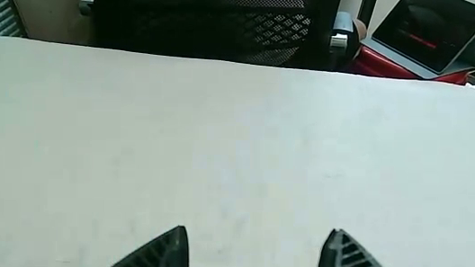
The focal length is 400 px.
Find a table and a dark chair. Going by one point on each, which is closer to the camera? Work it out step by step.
Table: pixel (252, 255), depth ~ 25.4 cm
Dark chair: pixel (216, 13), depth ~ 63.9 cm
Compare the depths: 25.4 < 63.9
Answer: table
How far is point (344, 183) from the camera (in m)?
0.304
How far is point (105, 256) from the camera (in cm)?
24.8
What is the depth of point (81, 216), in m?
0.271
